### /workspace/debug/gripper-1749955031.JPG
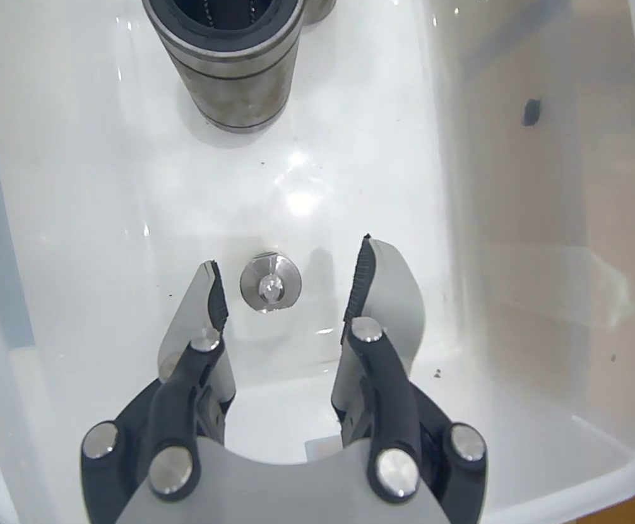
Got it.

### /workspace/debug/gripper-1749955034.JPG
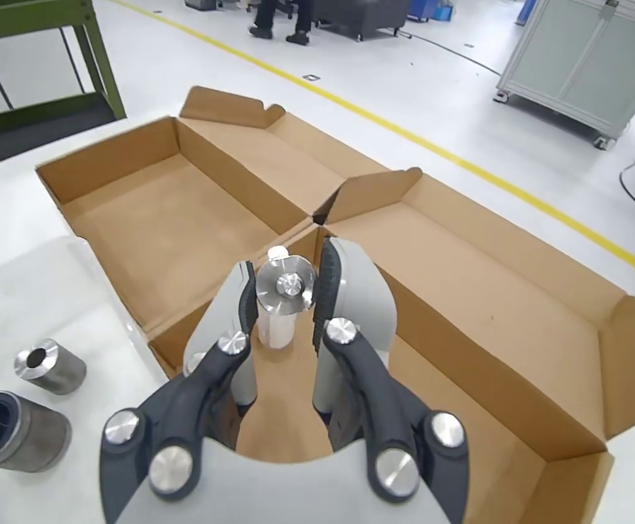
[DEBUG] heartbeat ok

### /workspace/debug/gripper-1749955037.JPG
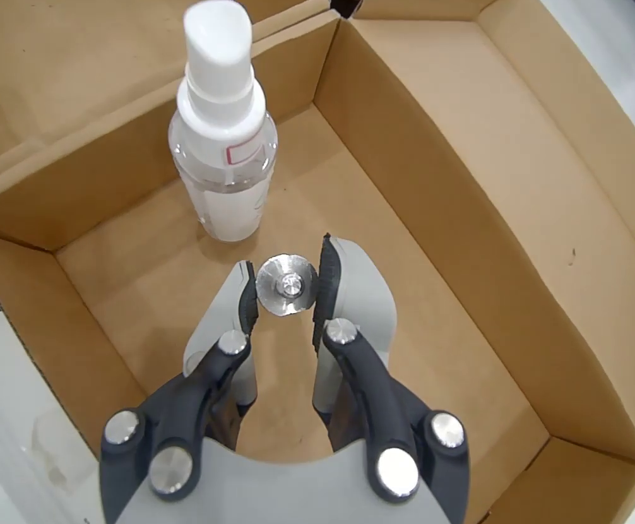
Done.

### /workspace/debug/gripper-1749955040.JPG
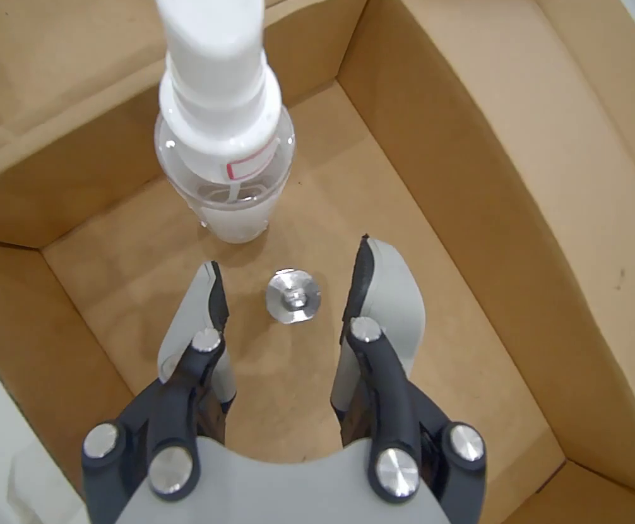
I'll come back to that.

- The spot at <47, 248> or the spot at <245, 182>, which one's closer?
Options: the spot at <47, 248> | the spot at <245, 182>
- the spot at <245, 182>
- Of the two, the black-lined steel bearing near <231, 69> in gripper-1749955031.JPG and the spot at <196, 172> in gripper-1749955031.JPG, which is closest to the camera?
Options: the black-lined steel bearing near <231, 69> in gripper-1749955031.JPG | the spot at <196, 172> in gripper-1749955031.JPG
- the black-lined steel bearing near <231, 69> in gripper-1749955031.JPG
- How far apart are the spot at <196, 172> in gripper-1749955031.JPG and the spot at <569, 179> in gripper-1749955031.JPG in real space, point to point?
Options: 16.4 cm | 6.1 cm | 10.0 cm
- 16.4 cm
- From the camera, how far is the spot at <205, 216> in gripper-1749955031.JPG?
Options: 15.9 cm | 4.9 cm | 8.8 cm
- 15.9 cm
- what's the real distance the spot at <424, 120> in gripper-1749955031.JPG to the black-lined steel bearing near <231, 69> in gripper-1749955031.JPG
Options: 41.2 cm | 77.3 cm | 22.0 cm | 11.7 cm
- 11.7 cm
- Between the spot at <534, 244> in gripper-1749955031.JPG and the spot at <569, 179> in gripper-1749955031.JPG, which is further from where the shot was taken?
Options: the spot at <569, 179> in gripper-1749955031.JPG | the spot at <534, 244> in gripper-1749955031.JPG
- the spot at <534, 244> in gripper-1749955031.JPG
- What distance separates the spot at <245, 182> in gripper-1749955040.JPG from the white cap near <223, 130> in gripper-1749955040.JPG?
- 2.0 cm.
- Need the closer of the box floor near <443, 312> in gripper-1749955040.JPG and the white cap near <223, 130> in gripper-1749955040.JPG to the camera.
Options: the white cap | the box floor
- the white cap
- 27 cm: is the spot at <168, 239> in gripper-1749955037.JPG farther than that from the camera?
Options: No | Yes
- No
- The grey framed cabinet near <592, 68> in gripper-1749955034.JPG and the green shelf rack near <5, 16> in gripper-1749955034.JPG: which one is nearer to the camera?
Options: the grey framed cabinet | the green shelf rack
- the green shelf rack
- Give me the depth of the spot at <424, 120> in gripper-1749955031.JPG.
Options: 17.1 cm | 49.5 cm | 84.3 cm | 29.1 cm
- 17.1 cm
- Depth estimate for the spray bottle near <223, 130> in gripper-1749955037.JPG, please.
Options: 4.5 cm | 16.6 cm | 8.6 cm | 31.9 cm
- 8.6 cm
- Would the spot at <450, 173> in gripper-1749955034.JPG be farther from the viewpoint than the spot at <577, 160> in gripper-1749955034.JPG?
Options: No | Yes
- No
